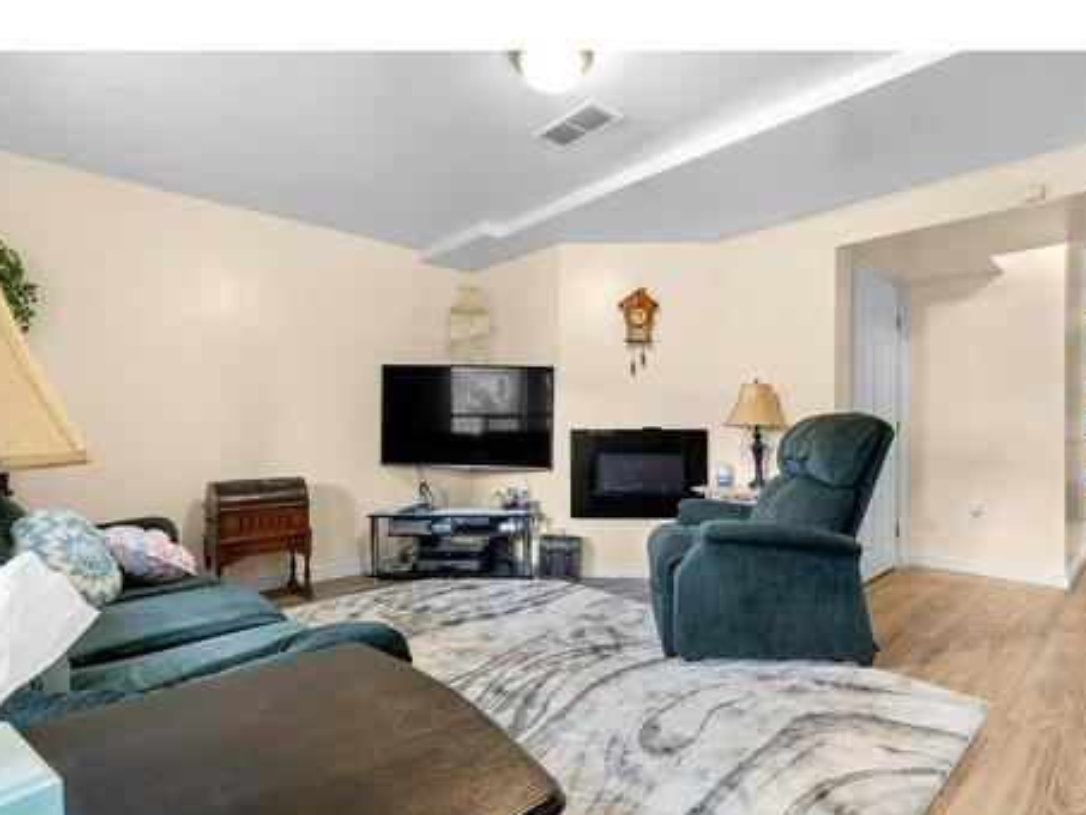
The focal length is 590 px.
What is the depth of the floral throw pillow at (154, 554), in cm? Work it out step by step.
Endpoints: (100, 531), (196, 573)
Actual size ≈ 39.5 cm
Size in pixels = sqrt((196 - 100)^2 + (573 - 531)^2) = 105 px
Distance = focal length * actual size / size in pixels = 590 * 39.5 / 105 = 222.0 cm
